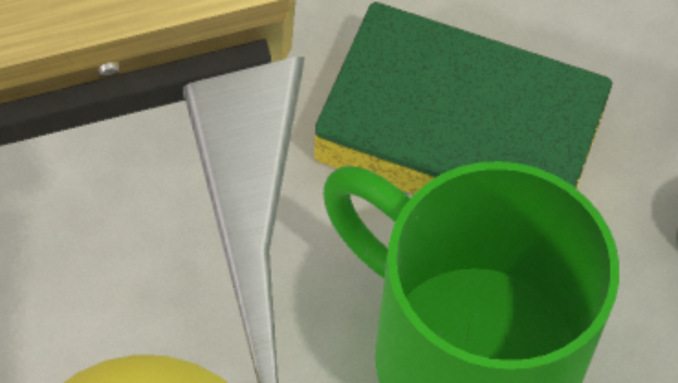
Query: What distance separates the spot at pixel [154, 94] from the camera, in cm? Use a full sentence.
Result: The distance from the camera to the spot at pixel [154, 94] is 42.7 cm.
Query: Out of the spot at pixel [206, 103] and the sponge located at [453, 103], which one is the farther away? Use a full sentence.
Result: Of the spot at pixel [206, 103] and the sponge located at [453, 103], the one farther from the camera is the sponge located at [453, 103].
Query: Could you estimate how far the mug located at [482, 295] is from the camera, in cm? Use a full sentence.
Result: The distance from the camera to the mug located at [482, 295] is 63.6 cm.
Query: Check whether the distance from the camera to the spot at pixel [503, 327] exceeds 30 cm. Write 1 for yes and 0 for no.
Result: 1
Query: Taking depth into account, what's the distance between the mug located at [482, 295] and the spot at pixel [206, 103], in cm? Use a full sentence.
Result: The mug located at [482, 295] and the spot at pixel [206, 103] are 23.7 cm apart.
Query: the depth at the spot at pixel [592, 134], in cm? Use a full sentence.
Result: The spot at pixel [592, 134] is at a depth of 64.8 cm.
